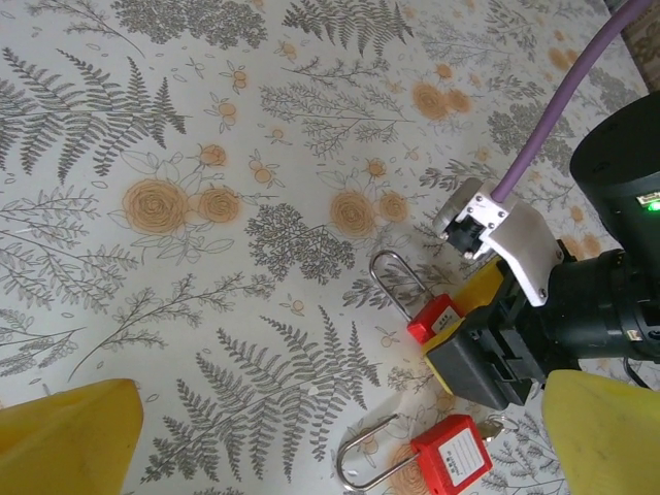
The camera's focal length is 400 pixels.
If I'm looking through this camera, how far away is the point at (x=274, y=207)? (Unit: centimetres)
30.2cm from the camera.
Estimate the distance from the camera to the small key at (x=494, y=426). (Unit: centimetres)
That's 31.1cm.
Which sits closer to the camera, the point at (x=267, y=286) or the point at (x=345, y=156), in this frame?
That would be the point at (x=267, y=286).
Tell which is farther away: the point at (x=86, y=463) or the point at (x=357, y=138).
The more distant is the point at (x=357, y=138).
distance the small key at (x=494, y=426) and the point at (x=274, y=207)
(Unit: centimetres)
They're about 24.0cm apart.
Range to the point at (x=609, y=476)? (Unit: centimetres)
Estimated at 7.2cm.
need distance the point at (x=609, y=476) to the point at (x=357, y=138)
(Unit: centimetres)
I'd say 31.9cm.
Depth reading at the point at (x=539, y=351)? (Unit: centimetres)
Looks like 22.4cm.
